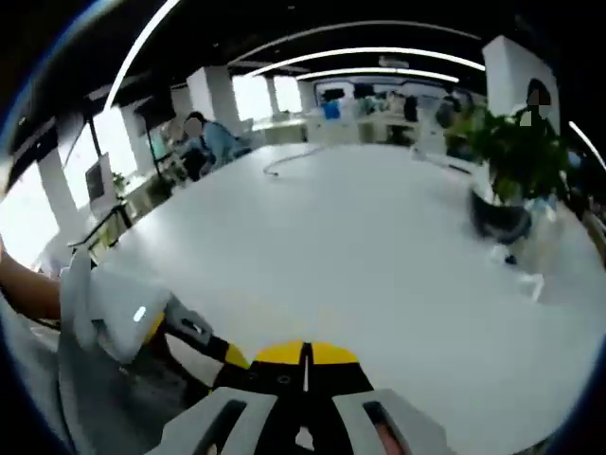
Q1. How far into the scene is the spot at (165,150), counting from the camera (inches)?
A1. 59.4in

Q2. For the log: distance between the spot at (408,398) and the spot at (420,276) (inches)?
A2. 7.3in

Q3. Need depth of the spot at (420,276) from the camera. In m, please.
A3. 0.272m

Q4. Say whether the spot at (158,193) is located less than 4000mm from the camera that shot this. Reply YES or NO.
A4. YES

